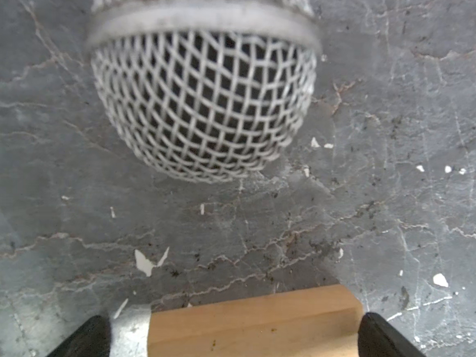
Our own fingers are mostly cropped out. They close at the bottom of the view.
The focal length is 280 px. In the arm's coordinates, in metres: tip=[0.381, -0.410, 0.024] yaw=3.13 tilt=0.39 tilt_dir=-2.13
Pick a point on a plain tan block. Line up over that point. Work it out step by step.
Plain tan block: pixel (226, 349)
Spot straight below the gripper: (233, 336)
Error right in the picture ≈ -0.003 m
Error up in the picture ≈ -0.002 m
Picture right, in the arm's axes = (cos(yaw), sin(yaw)) = (cos(3.13), sin(3.13)) = (-1.000, 0.012)
Picture up, in the arm's axes = (-sin(yaw), cos(yaw)) = (-0.012, -1.000)
Move = error right × picture right + error up × picture up = -0.003 × (-1.000, 0.012) + (-0.002) × (-0.012, -1.000) = (0.003, 0.002) m
Goal = tip + move = (0.381, -0.410) + (0.003, 0.002) = (0.384, -0.408) m
Distance to move = √(0.003² + 0.002²) = 0.004 m
Already lined up (within 0.02 m)? 0.004 < 0.02, so yes
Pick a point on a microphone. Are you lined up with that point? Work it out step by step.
Microphone: pixel (204, 42)
Spot straight below the gripper: (233, 336)
Error right in the picture ≈ -0.014 m
Error up in the picture ≈ 0.077 m
Picture right, in the arm's axes = (cos(yaw), sin(yaw)) = (cos(3.13), sin(3.13)) = (-1.000, 0.012)
Picture up, in the arm's axes = (-sin(yaw), cos(yaw)) = (-0.012, -1.000)
Move = error right × picture right + error up × picture up = -0.014 × (-1.000, 0.012) + 0.077 × (-0.012, -1.000) = (0.013, -0.077) m
Goal = tip + move = (0.381, -0.410) + (0.013, -0.077) = (0.394, -0.487) m
Distance to move = √(0.013² + (-0.077)²) = 0.078 m
Lined up (within 0.02 m)? 0.078 ≥ 0.02, so no
